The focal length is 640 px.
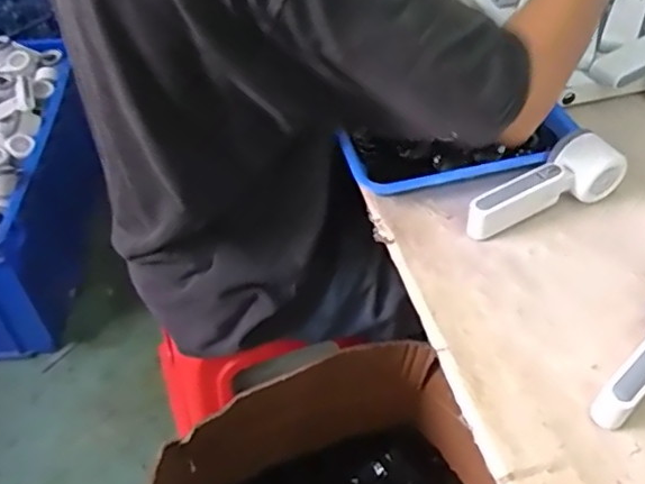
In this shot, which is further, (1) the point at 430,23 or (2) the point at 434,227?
(2) the point at 434,227

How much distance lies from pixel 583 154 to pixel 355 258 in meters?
0.289

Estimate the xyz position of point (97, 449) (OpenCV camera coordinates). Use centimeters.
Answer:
(-44.5, 41.0, 128.3)

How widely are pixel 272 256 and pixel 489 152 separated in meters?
0.266

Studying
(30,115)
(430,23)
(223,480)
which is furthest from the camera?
(30,115)

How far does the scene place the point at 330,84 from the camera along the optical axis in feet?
1.828

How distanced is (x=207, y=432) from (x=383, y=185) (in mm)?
404

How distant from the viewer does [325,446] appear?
107.9cm

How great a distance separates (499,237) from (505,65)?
186 mm

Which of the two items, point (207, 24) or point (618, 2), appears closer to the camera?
point (207, 24)

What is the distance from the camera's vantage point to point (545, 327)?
551 mm

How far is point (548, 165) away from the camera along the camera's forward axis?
61.3 centimetres

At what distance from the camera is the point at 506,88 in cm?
50.0

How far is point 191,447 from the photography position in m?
0.805

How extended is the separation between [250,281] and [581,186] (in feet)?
1.215

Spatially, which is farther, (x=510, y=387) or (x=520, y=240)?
(x=520, y=240)

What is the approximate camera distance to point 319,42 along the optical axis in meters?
0.484

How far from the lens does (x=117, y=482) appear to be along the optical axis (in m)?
1.229

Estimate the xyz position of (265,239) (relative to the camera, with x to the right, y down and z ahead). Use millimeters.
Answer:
(-64, -3, 724)

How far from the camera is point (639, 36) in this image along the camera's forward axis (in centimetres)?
74.7

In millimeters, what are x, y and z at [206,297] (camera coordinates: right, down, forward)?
(-139, 65, 768)

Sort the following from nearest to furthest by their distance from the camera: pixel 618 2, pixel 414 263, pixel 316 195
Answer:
pixel 414 263 → pixel 316 195 → pixel 618 2

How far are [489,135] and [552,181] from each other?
12.7 cm
